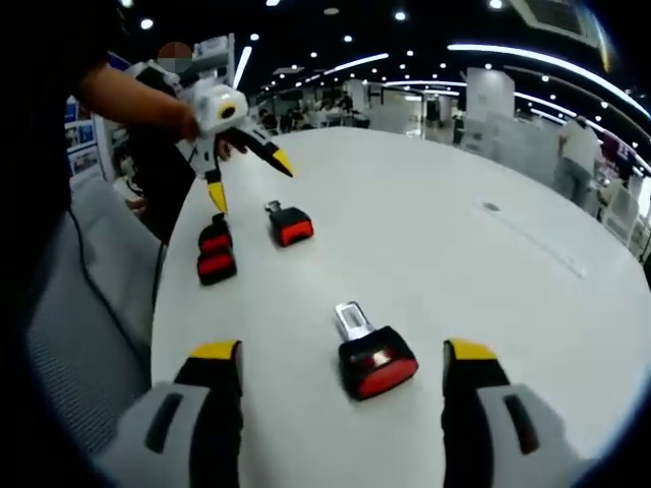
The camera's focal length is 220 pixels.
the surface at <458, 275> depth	23 centimeters
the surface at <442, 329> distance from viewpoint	17 centimeters
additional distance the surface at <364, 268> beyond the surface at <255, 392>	11 centimeters
